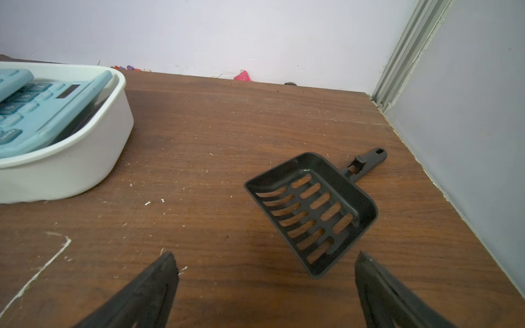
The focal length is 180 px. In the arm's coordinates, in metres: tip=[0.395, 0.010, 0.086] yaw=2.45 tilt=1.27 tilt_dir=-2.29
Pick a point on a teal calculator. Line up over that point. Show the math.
Teal calculator: at (46, 119)
Spot straight below the gripper: (256, 300)
Gap right in the image ~ -0.205 m
Gap up in the image ~ 0.113 m
Image right, in the arm's axes = (cos(yaw), sin(yaw)) = (cos(2.45), sin(2.45)) = (-0.770, 0.638)
Image up, in the arm's axes = (-sin(yaw), cos(yaw)) = (-0.638, -0.770)
Move = gap right * image right + gap up * image up = -0.205 * (-0.770, 0.638) + 0.113 * (-0.638, -0.770) = (0.086, -0.218) m
New position = tip + move = (0.395, 0.010) + (0.086, -0.218) = (0.481, -0.208) m
Length of the move = sqrt(0.086**2 + (-0.218)**2) = 0.234 m
Lined up before the move (within 0.02 m)? 0.234 >= 0.02, so no
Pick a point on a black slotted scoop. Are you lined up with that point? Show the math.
Black slotted scoop: at (321, 212)
Spot straight below the gripper: (256, 300)
Gap right in the image ~ 0.070 m
Gap up in the image ~ 0.076 m
Image right, in the arm's axes = (cos(yaw), sin(yaw)) = (cos(2.45), sin(2.45)) = (-0.770, 0.638)
Image up, in the arm's axes = (-sin(yaw), cos(yaw)) = (-0.638, -0.770)
Move = gap right * image right + gap up * image up = 0.070 * (-0.770, 0.638) + 0.076 * (-0.638, -0.770) = (-0.102, -0.014) m
New position = tip + move = (0.395, 0.010) + (-0.102, -0.014) = (0.293, -0.004) m
Length of the move = sqrt((-0.102)**2 + (-0.014)**2) = 0.103 m
Lined up (within 0.02 m)? 0.103 >= 0.02, so no
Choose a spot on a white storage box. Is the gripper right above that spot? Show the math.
White storage box: at (55, 172)
Spot straight below the gripper: (256, 300)
Gap right in the image ~ -0.177 m
Gap up in the image ~ 0.071 m
Image right, in the arm's axes = (cos(yaw), sin(yaw)) = (cos(2.45), sin(2.45)) = (-0.770, 0.638)
Image up, in the arm's axes = (-sin(yaw), cos(yaw)) = (-0.638, -0.770)
Move = gap right * image right + gap up * image up = -0.177 * (-0.770, 0.638) + 0.071 * (-0.638, -0.770) = (0.091, -0.168) m
New position = tip + move = (0.395, 0.010) + (0.091, -0.168) = (0.486, -0.158) m
Length of the move = sqrt(0.091**2 + (-0.168)**2) = 0.191 m
Lined up (within 0.02 m)? 0.191 >= 0.02, so no
